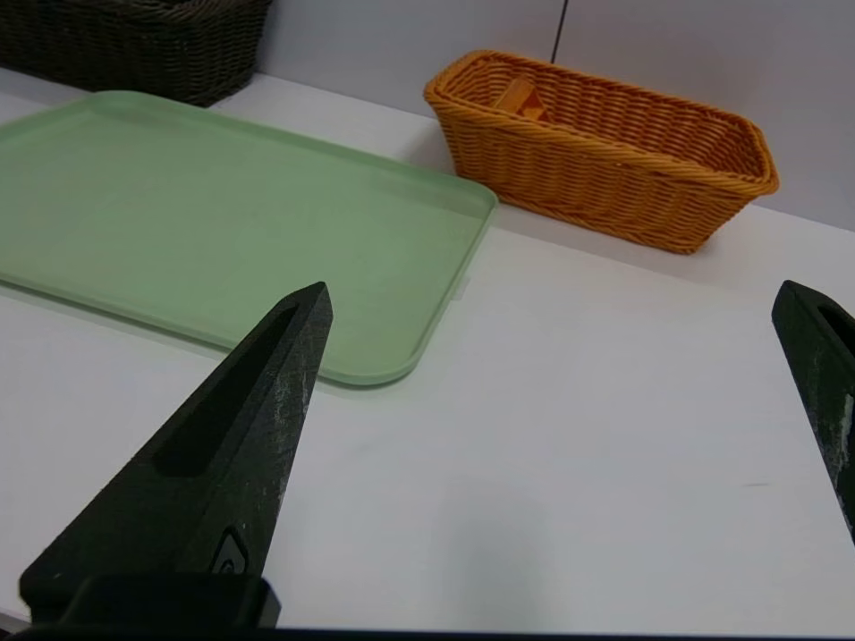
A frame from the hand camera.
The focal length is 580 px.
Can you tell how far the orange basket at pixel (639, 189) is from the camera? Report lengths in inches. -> The depth is 18.2 inches.
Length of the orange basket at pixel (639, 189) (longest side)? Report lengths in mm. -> Approximately 259 millimeters.
